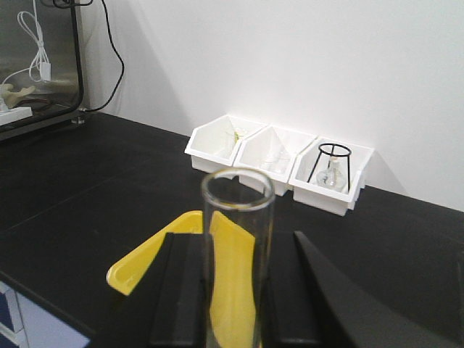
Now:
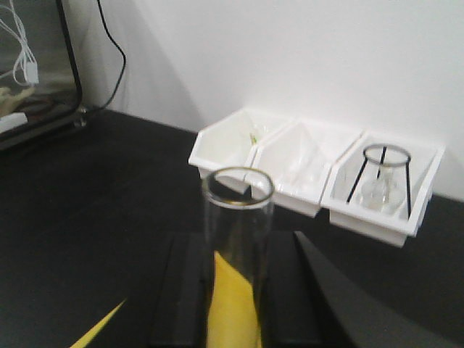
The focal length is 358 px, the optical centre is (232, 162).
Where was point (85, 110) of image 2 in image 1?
[84, 109]
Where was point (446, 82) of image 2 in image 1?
[376, 102]
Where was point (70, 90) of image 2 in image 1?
[74, 90]
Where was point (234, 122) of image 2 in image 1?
[219, 124]
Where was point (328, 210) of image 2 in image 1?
[292, 191]
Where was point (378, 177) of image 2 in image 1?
[329, 167]
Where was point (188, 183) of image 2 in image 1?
[181, 169]
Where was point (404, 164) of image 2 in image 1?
[346, 155]
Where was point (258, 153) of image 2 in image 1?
[242, 145]
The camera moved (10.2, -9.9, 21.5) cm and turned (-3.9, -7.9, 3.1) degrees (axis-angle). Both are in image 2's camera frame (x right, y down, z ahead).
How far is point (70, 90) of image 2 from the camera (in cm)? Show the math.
Same point in image 1: (74, 90)
Lens distortion: small
With the camera's turn undone = (74, 90) rotated by (3.9, 7.9, -3.1) degrees = (124, 76)
Shift in x = 124 - 70 = 54 px
Pixels from centre = 124 - 232 = -108 px
Depth = (focal length * move right - pixels from centre * move ahead) / shift = (358 * 10.2 - (-108) * 21.5) / 54 = (3651.6 - (-2322)) / 54 = 5973.6 / 54 = 110.6 cm
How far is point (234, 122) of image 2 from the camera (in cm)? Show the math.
Same point in image 1: (219, 124)
Lens distortion: small
With the camera's turn undone = (219, 124) rotated by (3.9, 7.9, -3.1) degrees = (266, 98)
Shift in x = 266 - 234 = 32 px
Pixels from centre = 266 - 232 = 34 px
Depth = (focal length * move right - pixels from centre * move ahead) / shift = (358 * 10.2 - 34 * 21.5) / 32 = (3651.6 - 731) / 32 = 2920.6 / 32 = 91.3 cm
